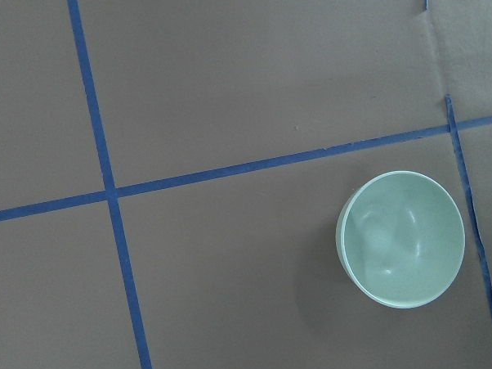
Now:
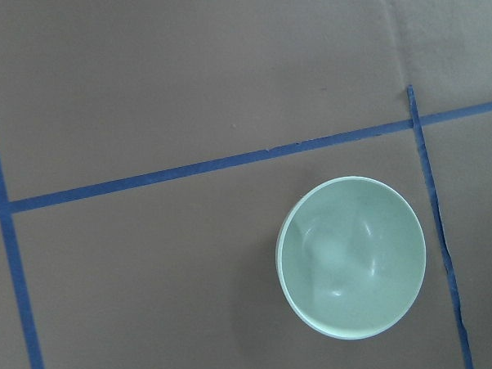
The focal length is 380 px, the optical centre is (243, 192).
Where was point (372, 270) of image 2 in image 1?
[416, 253]
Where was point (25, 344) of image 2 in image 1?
[127, 307]
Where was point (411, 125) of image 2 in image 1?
[448, 130]
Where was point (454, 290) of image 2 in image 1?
[487, 275]
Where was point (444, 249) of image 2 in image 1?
[477, 238]
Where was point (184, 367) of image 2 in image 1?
[255, 332]
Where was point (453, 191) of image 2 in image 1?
[485, 187]
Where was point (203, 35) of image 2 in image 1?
[272, 51]
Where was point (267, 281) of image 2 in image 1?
[325, 262]
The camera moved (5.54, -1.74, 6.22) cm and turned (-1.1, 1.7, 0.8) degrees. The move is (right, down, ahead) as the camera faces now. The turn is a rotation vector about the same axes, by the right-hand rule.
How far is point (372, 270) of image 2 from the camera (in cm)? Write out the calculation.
In image 1: (416, 253)
Lens distortion: small
With the camera's turn undone = (416, 253) rotated by (1.1, -1.7, -0.8) degrees = (403, 242)
Parallax in x = 403 - 372 = 31 px
Pixels from centre = 403 - 243 = 160 px
Depth = (focal length * move right - pixels from centre * move ahead) / parallax = (380 * 5.54 - 160 * 6.22) / 31 = (2105.2 - 995.2) / 31 = 1110 / 31 = 35.8 cm
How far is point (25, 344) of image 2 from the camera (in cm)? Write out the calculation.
In image 1: (127, 307)
Lens distortion: small
With the camera's turn undone = (127, 307) rotated by (1.1, -1.7, -0.8) degrees = (117, 302)
Parallax in x = 117 - 25 = 92 px
Pixels from centre = 117 - 243 = -126 px
Depth = (focal length * move right - pixels from centre * move ahead) / parallax = (380 * 5.54 - (-126) * 6.22) / 92 = (2105.2 - (-783.72)) / 92 = 2888.92 / 92 = 31.4 cm
